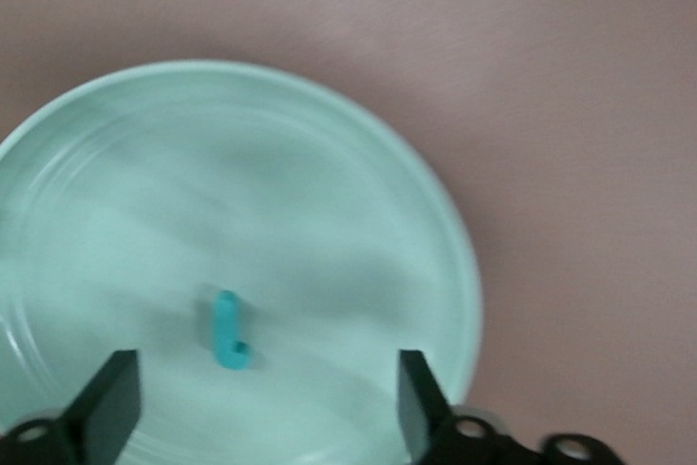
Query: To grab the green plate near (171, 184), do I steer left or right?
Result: Looks like left.
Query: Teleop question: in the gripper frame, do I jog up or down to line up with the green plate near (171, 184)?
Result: Move the gripper up.
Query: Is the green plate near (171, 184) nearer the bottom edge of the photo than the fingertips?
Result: No.
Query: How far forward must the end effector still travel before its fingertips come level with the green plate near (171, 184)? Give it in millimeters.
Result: The green plate near (171, 184) is 35 millimeters ahead.
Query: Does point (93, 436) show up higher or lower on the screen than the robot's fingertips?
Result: In the picture, point (93, 436) appears lower than the robot's fingertips.
